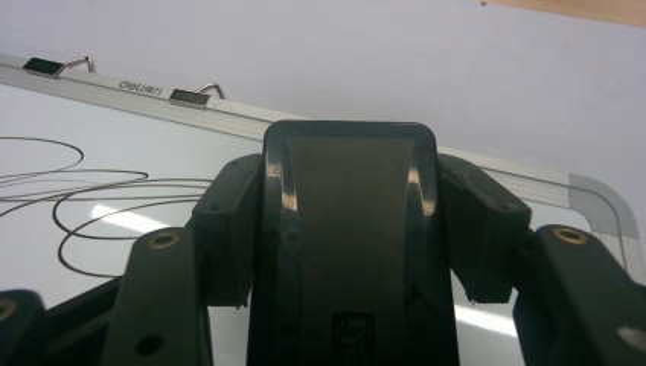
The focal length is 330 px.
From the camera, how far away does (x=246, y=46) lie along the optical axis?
0.641 feet

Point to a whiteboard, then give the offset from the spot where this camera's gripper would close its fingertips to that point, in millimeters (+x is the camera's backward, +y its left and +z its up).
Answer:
[47, 221], offset (-20, 120, -9)

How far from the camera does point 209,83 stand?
181mm

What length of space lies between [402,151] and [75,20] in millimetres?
224

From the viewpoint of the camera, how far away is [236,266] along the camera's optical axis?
0.243ft

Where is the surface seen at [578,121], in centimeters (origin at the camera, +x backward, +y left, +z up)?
(-17.7, -13.8, 3.3)

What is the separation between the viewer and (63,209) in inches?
5.33

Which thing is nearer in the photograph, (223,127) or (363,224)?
(363,224)

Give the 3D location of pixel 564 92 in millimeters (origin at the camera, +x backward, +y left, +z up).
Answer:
(-187, -138, 51)

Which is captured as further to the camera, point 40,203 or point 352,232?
point 40,203

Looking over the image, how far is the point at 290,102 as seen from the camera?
0.18m

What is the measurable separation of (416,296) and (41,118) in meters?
0.18

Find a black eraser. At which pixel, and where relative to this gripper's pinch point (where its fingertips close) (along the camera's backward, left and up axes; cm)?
(351, 229), offset (2.8, 0.2, -0.5)

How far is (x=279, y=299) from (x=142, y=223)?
0.09m

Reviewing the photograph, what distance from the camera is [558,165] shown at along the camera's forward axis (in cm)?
16.3

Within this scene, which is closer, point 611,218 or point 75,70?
point 611,218

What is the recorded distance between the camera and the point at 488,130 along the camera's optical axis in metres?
0.17

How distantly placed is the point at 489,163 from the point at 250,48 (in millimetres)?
145

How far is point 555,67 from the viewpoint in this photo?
0.20m
